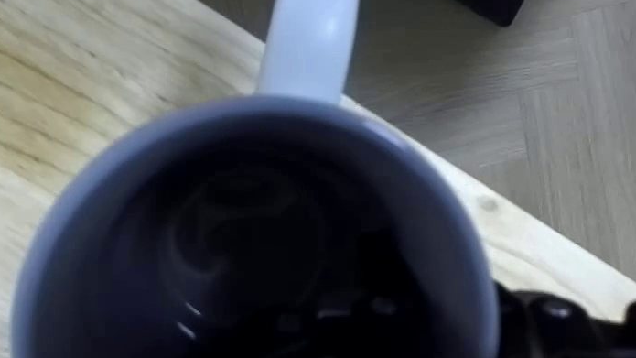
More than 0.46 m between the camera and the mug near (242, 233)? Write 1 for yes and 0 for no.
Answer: 0
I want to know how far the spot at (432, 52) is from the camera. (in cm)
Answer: Around 95.3 cm.
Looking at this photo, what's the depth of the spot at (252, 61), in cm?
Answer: Around 24.7 cm.
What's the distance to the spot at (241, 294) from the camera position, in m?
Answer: Around 0.246 m.
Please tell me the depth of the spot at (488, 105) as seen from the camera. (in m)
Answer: Around 0.971 m.
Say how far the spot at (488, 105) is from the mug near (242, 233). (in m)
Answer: Around 0.785 m.
